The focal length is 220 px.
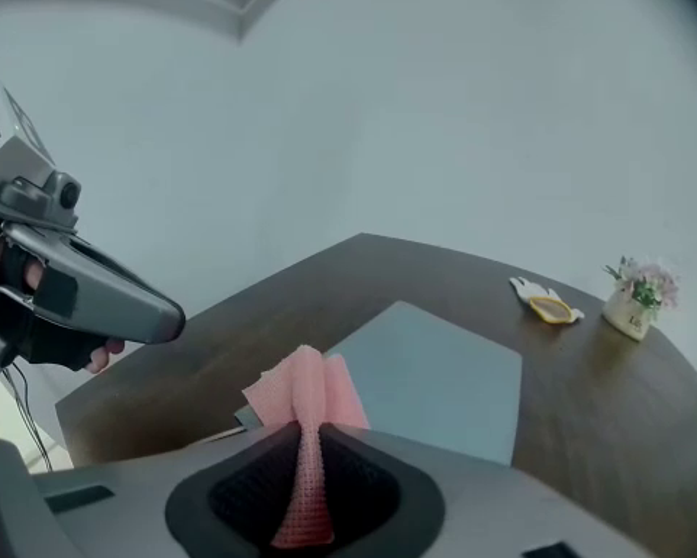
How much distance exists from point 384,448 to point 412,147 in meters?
0.769

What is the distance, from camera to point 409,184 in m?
0.686

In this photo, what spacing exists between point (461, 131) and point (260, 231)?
817 millimetres

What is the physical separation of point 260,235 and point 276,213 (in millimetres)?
120

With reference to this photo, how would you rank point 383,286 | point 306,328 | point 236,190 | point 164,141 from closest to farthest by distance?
point 306,328 < point 383,286 < point 164,141 < point 236,190

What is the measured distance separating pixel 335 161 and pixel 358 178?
0.344ft

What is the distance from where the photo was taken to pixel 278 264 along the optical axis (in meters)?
0.964

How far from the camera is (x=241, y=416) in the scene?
0.122m

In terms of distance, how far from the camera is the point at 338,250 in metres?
0.560

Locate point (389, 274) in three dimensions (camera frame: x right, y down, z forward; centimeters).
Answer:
(7.6, -0.9, 41.5)

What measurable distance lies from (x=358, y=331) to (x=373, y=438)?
14.0 centimetres

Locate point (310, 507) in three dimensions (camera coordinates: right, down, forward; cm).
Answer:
(-1.3, 10.6, 6.9)

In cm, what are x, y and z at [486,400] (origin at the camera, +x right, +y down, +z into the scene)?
(11.3, 9.0, 14.8)

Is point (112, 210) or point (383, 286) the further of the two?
point (112, 210)

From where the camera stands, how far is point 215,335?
207 mm

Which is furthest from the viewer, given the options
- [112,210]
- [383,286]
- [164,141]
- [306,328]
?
[164,141]

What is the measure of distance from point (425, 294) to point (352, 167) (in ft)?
1.848

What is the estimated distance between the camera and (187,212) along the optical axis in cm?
64.8

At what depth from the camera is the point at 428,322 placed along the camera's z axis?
245mm

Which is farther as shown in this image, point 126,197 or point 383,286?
point 126,197

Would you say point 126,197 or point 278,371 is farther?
point 126,197

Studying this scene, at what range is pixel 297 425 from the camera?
0.091 meters

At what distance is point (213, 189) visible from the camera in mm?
711
